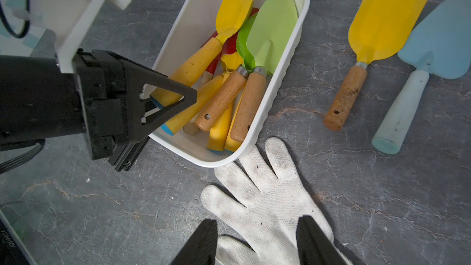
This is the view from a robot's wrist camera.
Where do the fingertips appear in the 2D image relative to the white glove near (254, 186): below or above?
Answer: The fingertips appear below the white glove near (254, 186) in the 2D image.
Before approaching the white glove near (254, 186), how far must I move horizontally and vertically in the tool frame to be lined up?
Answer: The gripper should go 0.4 cm left and 8.5 cm down.
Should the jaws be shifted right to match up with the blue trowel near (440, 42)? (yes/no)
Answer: yes
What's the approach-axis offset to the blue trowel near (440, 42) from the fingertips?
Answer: Roughly 17.6 cm ahead of the tips.
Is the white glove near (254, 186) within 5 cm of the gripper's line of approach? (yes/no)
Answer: no
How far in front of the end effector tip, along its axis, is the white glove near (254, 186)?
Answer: 12.4 cm more.
